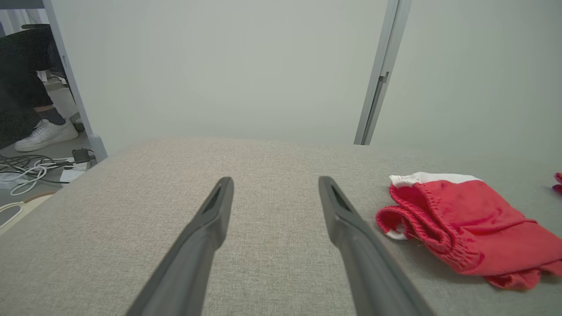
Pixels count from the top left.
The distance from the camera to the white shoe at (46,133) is 1131 millimetres.
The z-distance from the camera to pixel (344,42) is 623 millimetres.
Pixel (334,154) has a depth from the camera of 420 millimetres.
